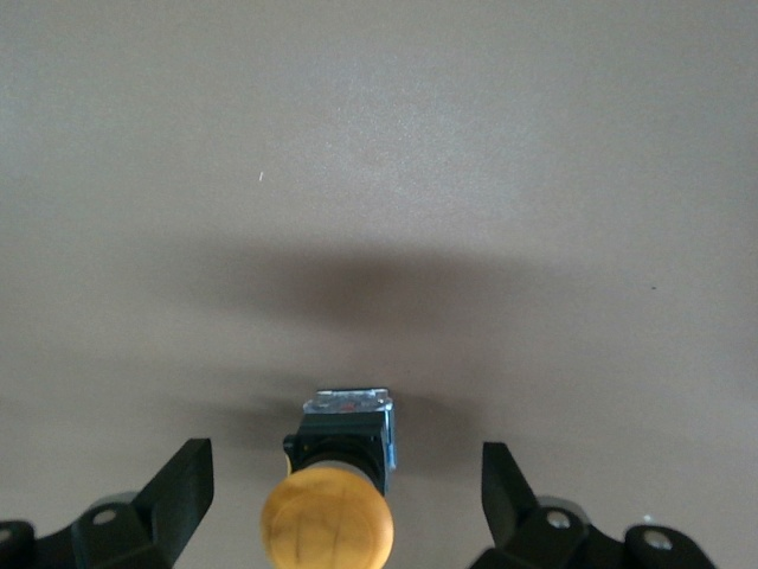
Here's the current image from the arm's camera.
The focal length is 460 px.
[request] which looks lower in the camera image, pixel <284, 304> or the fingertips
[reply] the fingertips
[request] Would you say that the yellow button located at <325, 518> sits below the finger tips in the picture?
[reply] yes
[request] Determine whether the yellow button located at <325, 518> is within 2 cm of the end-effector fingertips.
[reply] no
